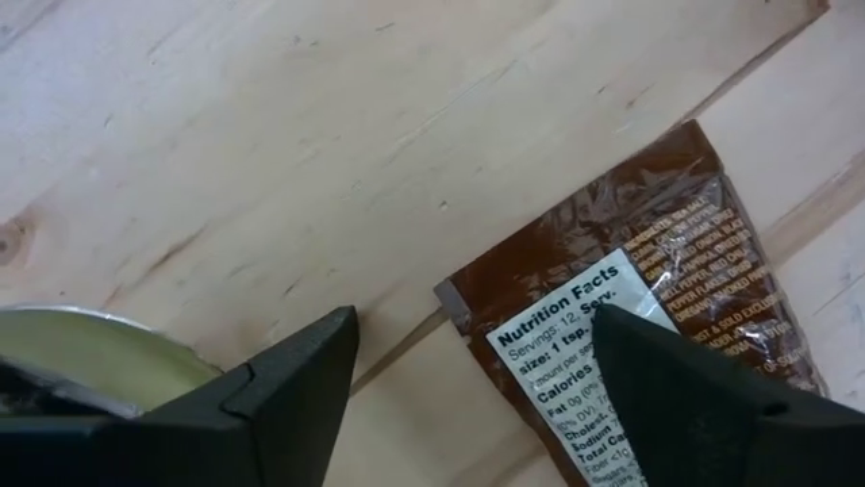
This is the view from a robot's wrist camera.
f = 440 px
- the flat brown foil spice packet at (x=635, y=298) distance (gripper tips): 1.5 inches
